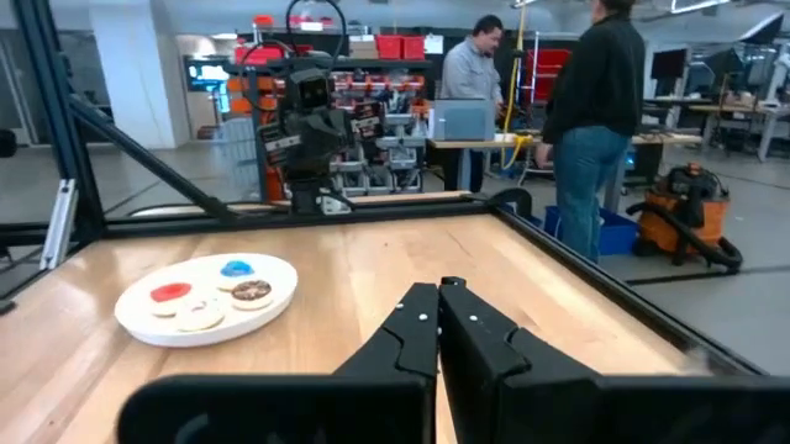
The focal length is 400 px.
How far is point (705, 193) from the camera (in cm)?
223.7
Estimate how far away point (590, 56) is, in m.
1.471
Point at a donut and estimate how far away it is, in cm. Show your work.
Location: (251, 291)
Endpoints: (231, 295), (267, 295)
Apparent size = 267 - 231 = 36 px
Actual size ~ 4.2 cm
Distance = focal length * actual size / apparent size = 400 * 4.2 / 36 = 46.7 cm
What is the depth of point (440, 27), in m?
4.358
